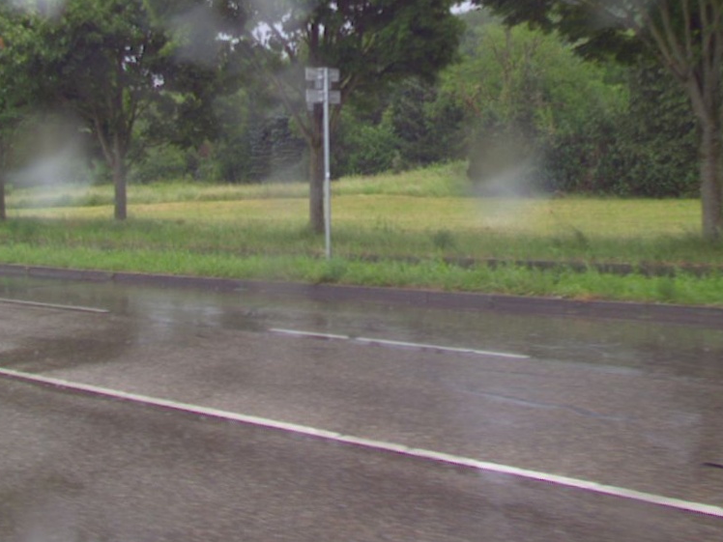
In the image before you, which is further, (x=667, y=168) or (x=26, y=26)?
(x=667, y=168)

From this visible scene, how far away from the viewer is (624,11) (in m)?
16.8

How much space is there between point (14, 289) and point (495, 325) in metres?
11.7

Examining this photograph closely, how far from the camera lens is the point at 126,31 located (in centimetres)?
2635

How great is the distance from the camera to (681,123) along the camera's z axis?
47511 millimetres

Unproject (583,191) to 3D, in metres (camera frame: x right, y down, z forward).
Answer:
(11.34, -4.05, 50.63)

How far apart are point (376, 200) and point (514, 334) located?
43.7 m

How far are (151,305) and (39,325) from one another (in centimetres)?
597

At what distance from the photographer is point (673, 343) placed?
1157 centimetres

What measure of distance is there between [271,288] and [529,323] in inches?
172

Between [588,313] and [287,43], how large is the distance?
1113 cm

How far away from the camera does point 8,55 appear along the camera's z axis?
87.3 ft

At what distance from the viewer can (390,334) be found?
553 inches

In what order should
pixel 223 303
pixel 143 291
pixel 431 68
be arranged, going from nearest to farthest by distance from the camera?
pixel 223 303 → pixel 143 291 → pixel 431 68

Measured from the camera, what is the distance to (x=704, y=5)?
1579 centimetres

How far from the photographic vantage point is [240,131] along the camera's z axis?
29738mm

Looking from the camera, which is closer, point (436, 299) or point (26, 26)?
point (436, 299)

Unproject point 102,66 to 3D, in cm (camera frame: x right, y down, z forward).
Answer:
(-733, -561, 2642)

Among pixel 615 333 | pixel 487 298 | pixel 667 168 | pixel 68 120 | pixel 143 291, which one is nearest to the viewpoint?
pixel 615 333

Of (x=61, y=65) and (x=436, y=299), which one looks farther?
(x=61, y=65)

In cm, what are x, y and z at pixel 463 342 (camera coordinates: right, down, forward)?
(135, 92, 1342)

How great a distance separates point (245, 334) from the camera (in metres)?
15.8

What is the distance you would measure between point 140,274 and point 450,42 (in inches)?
336
